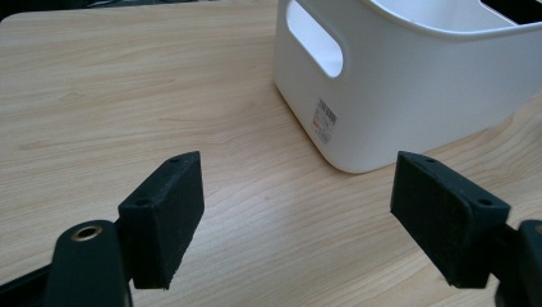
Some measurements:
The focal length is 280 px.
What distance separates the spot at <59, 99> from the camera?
around 277 mm
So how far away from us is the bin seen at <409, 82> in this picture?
around 166 mm
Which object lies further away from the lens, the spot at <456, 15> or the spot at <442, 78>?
the spot at <456, 15>
